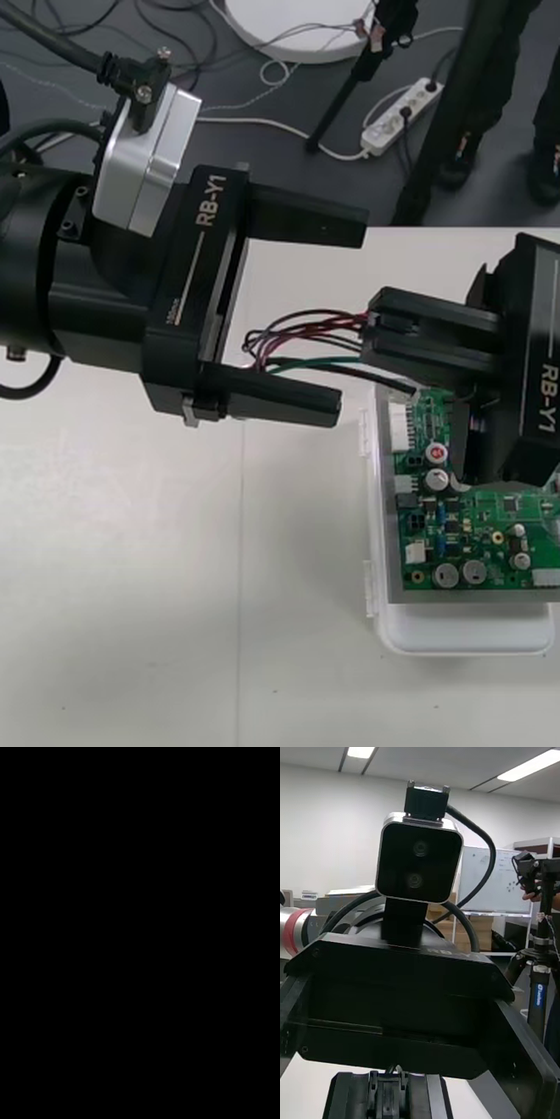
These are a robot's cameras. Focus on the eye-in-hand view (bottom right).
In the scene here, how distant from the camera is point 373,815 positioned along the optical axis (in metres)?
4.884

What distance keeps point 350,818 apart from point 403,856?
499.9cm

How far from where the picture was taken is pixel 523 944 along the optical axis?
201.26 inches

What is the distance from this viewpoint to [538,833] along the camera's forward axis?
5737 mm

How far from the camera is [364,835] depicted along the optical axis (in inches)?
191.40

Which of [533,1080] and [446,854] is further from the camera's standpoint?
[446,854]

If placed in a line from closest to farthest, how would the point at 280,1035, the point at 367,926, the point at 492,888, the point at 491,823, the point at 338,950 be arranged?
the point at 280,1035 → the point at 338,950 → the point at 367,926 → the point at 492,888 → the point at 491,823

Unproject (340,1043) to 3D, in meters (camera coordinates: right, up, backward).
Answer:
(-0.040, -0.055, -0.166)

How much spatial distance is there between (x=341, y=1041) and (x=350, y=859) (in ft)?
16.055

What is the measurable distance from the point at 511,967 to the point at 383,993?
3.084ft

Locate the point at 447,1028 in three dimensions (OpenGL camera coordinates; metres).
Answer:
(0.014, -0.049, -0.174)

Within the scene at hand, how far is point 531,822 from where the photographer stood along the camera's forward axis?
569.4 centimetres

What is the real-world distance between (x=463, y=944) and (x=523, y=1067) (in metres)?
4.914

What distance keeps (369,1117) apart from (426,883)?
11.8 cm

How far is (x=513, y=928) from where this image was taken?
5.310 m

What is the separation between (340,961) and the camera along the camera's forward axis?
160 millimetres

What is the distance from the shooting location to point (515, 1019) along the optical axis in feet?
0.494

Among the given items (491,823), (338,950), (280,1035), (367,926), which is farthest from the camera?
(491,823)

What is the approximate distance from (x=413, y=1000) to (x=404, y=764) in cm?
490.6

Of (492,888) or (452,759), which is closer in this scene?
(452,759)

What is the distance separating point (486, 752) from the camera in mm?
4043

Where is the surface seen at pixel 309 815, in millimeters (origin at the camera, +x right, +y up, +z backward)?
(-1584, 1692, -4602)

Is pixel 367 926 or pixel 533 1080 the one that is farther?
pixel 367 926
